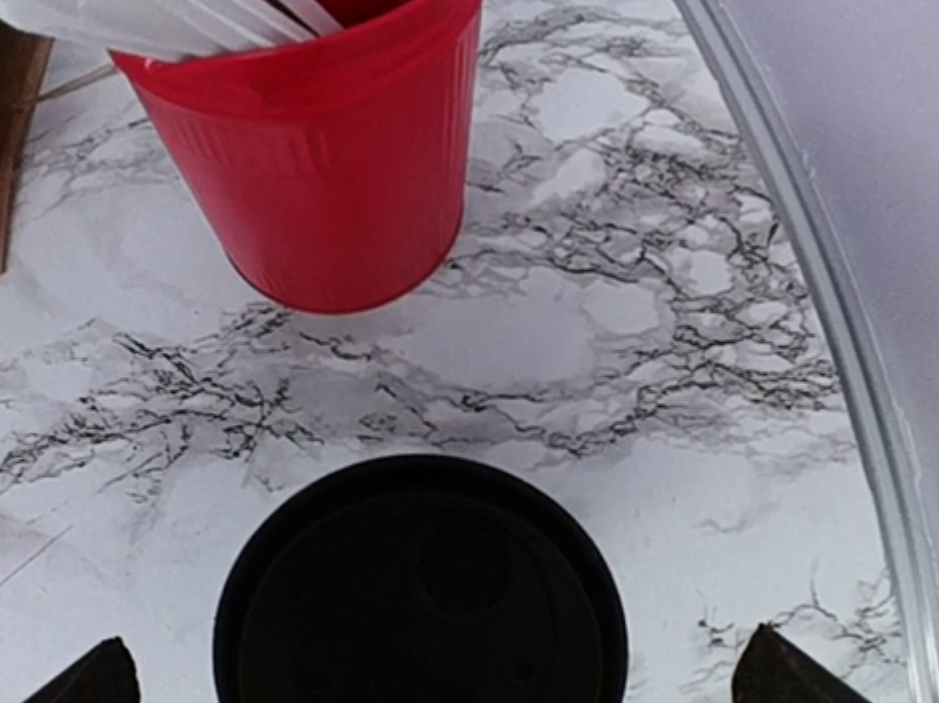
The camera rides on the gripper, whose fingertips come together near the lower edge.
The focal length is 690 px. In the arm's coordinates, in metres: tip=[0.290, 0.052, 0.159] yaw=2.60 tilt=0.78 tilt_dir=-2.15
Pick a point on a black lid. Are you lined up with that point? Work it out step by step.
Black lid: pixel (418, 650)
Going straight down, the gripper lands at: (431, 660)
Offset right in the picture ~ -0.002 m
Offset up in the picture ~ 0.002 m
Picture right, in the arm's axes = (cos(yaw), sin(yaw)) = (cos(2.60), sin(2.60)) = (-0.857, 0.516)
Picture up, in the arm's axes = (-sin(yaw), cos(yaw)) = (-0.516, -0.857)
Move = offset right * picture right + offset up * picture up = -0.002 * (-0.857, 0.516) + 0.002 * (-0.516, -0.857) = (0.001, -0.003) m
Goal = tip + move = (0.290, 0.052) + (0.001, -0.003) = (0.291, 0.049) m
Distance to move = sqrt(0.001**2 + (-0.003)**2) = 0.003 m
Lined up (within 0.02 m)? 0.003 < 0.02, so yes
